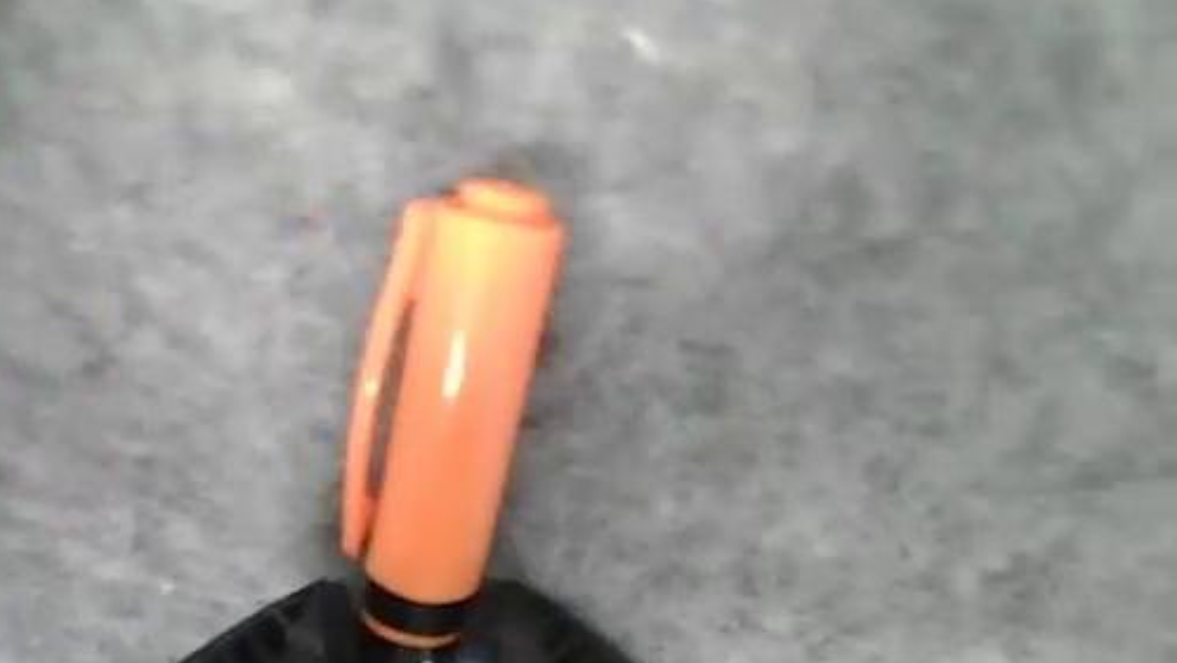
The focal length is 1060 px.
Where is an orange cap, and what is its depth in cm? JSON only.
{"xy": [477, 253], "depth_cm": 11.5}
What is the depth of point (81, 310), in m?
0.124
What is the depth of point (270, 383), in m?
0.127
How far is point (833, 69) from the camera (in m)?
0.110
